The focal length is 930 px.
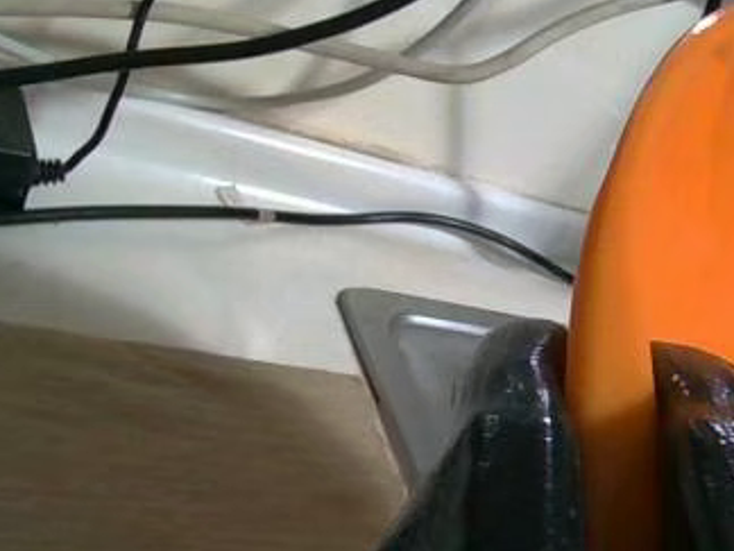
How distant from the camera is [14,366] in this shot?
12.63 inches

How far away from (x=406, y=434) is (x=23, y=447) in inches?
5.67

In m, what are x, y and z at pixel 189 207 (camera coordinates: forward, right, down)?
(0.432, -0.078, -0.030)

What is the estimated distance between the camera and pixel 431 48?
0.455 meters

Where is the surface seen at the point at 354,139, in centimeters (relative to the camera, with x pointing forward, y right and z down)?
(48.2, -0.5, -7.0)

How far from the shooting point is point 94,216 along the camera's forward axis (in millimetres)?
407

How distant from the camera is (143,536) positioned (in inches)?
11.12

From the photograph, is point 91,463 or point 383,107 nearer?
point 91,463

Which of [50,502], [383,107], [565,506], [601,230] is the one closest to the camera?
[565,506]

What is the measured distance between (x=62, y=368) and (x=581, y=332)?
0.905ft

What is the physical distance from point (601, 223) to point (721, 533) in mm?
36

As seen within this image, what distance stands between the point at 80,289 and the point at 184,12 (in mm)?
115

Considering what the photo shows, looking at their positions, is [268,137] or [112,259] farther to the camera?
[268,137]

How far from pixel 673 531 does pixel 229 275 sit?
35.9cm

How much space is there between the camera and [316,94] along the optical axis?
1.507ft

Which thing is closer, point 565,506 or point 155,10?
point 565,506

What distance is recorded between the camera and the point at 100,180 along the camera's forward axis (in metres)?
0.418

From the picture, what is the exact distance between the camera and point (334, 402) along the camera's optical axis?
37.1 cm

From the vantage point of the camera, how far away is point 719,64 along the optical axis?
0.414 feet

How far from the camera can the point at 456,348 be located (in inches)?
17.19

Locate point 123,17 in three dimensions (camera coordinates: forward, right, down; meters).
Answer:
(0.371, -0.091, -0.099)

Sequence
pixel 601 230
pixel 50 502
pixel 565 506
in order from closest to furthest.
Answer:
1. pixel 565 506
2. pixel 601 230
3. pixel 50 502

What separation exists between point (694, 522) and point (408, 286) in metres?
0.405
